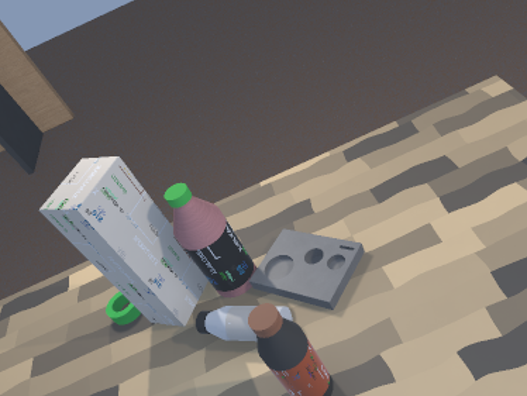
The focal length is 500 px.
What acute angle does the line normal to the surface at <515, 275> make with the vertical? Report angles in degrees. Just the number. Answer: 0
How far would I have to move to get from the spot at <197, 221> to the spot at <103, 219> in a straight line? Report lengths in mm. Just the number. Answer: 107
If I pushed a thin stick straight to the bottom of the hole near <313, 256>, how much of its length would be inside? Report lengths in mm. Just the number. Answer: 17
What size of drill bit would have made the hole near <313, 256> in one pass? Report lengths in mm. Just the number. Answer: 28
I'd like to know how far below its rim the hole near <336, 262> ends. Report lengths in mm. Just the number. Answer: 9
